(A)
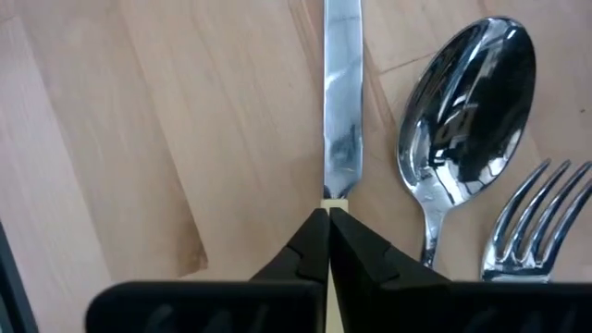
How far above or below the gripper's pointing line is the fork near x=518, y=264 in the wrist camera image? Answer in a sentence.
In the end effector frame, the vertical misalignment between the approach axis and the fork near x=518, y=264 is 1.8 cm down.
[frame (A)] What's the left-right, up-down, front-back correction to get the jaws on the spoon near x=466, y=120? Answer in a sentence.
In gripper coordinates, the offset from the fingertips to the spoon near x=466, y=120 is 5.0 cm right, 3.4 cm up and 1.0 cm forward.
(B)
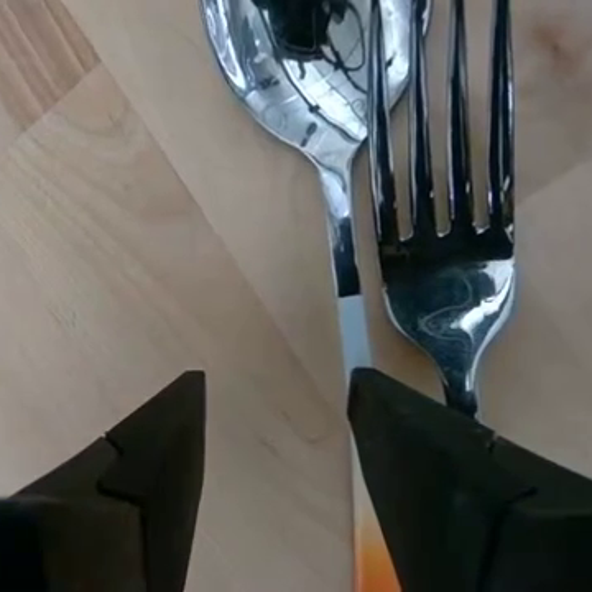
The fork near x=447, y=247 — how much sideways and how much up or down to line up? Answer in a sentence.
You point straight at the fork near x=447, y=247 after moving 3.1 cm right and 2.9 cm up.
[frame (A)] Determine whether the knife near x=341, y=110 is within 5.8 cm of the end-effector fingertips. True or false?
true
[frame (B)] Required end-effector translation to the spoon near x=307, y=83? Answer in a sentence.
The end effector reaches the spoon near x=307, y=83 with its fingertips after moving 0.4 cm right, 5.9 cm up and 1.4 cm forward.
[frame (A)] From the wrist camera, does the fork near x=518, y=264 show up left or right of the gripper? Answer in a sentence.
With the gripper as reference, the fork near x=518, y=264 sits to the right.
